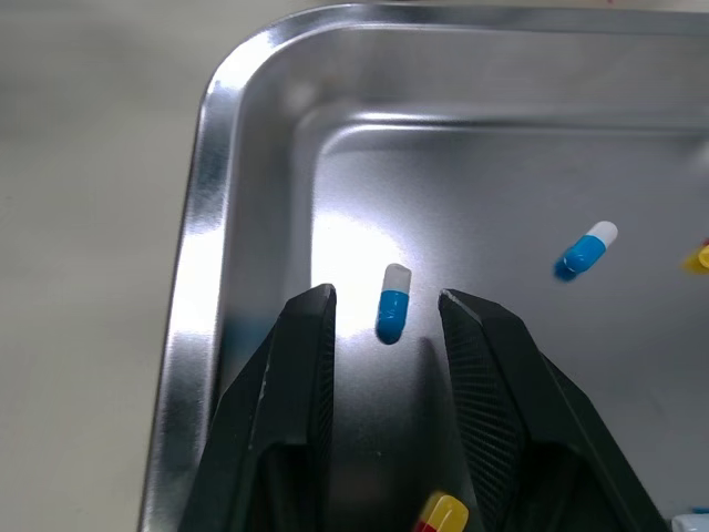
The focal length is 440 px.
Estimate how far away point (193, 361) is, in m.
0.093
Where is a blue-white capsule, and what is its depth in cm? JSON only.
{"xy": [397, 276], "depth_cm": 12.6}
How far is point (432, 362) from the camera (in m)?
0.117
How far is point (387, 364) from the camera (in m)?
0.116
